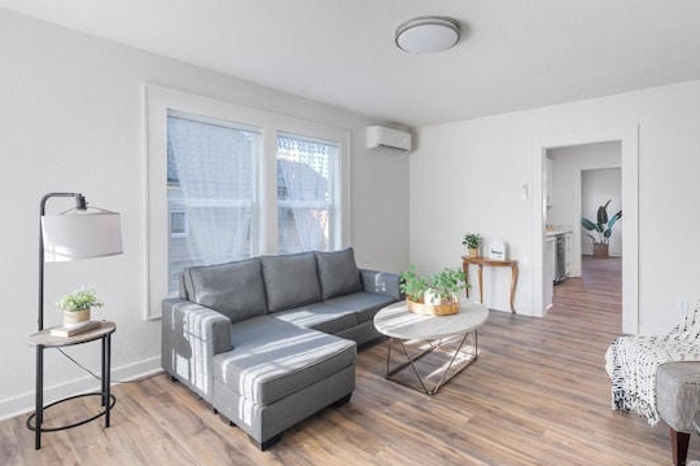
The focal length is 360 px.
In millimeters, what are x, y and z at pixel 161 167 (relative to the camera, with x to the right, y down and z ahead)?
(-1494, -527, 2910)

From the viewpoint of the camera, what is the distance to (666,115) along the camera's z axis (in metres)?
3.31

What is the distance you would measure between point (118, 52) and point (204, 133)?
32.0 inches

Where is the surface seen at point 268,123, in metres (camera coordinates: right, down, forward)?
(-0.80, -1.10, 3.57)

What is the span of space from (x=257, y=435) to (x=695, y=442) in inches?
94.5

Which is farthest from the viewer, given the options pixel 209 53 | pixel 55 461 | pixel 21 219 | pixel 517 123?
pixel 517 123

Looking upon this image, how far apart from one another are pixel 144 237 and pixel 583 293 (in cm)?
576

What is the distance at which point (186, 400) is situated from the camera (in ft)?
8.35

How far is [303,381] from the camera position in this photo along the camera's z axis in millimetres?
2120

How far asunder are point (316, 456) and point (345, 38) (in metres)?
2.60

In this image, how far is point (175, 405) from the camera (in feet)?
8.13

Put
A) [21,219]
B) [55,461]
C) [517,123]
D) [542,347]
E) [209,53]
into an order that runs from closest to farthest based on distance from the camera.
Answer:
[55,461] → [21,219] → [209,53] → [542,347] → [517,123]

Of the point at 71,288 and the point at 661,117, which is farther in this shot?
the point at 661,117

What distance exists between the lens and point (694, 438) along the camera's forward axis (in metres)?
1.99

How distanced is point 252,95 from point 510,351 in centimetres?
341

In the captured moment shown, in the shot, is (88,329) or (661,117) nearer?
(88,329)

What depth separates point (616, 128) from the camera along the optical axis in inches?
141

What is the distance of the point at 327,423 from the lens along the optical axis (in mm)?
2231

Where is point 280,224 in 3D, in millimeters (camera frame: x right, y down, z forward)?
(-728, -97, 3846)

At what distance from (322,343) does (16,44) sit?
2.70 meters

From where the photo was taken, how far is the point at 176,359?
8.73ft

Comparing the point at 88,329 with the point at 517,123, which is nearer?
the point at 88,329

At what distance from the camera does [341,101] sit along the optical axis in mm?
4002
